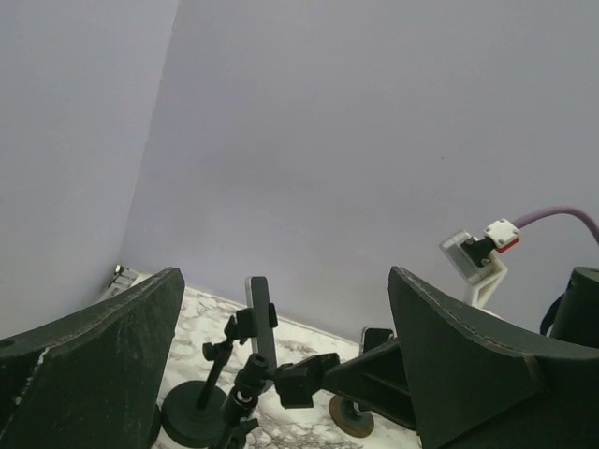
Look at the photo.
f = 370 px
Ranking the surface at x=59, y=309 and the surface at x=91, y=320 by depth, the farther comes out as the surface at x=59, y=309.
From where the picture was taken, the surface at x=261, y=95 is about 0.710 m away.
The range from the camera to the surface at x=202, y=61 is 0.687 m.
By my estimate, the surface at x=67, y=48 is 0.387 m from the camera.
The surface at x=237, y=344 lies at a distance from the surface at x=533, y=250 of about 0.701 m.
